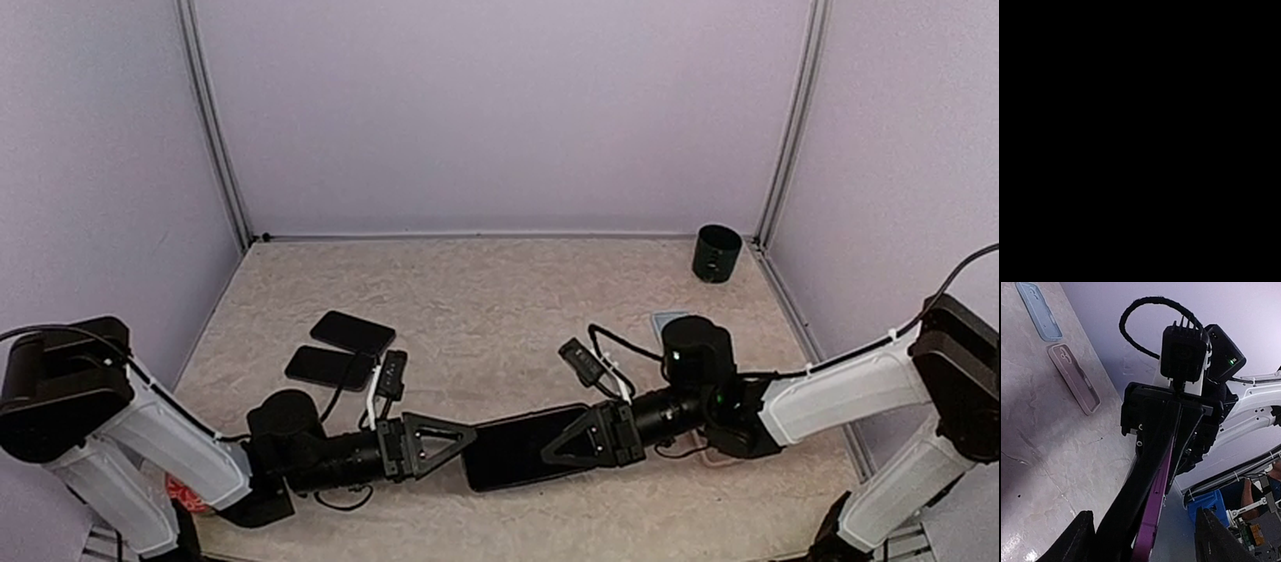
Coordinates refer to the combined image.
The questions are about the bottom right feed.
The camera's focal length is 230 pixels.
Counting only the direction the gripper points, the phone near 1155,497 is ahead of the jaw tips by 0.8 cm.
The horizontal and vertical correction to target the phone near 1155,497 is 0.4 cm to the right and 0.7 cm up.
